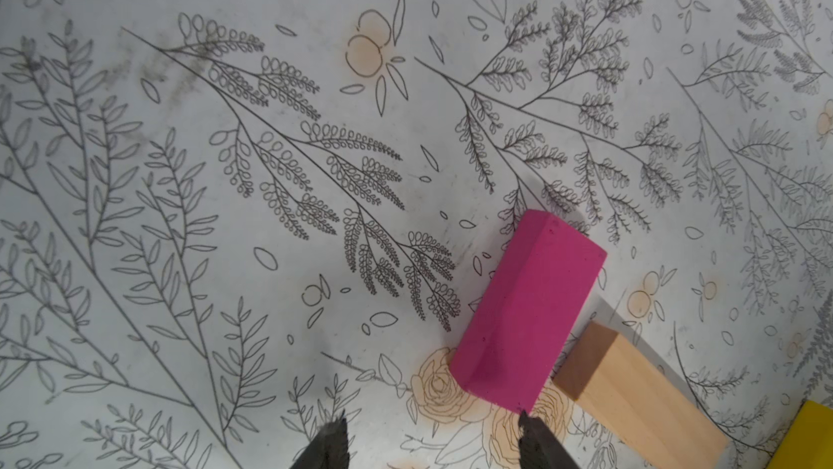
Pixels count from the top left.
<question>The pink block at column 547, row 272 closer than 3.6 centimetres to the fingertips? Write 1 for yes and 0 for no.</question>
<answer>0</answer>
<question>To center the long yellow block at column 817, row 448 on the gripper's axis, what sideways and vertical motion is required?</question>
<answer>20.7 centimetres to the right, 8.3 centimetres down</answer>
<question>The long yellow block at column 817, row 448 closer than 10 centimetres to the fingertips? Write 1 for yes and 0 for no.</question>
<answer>0</answer>
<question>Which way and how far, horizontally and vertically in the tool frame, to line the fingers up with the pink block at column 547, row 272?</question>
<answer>4.0 centimetres to the right, 3.0 centimetres up</answer>
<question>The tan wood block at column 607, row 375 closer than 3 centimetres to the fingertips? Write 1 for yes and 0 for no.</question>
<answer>0</answer>
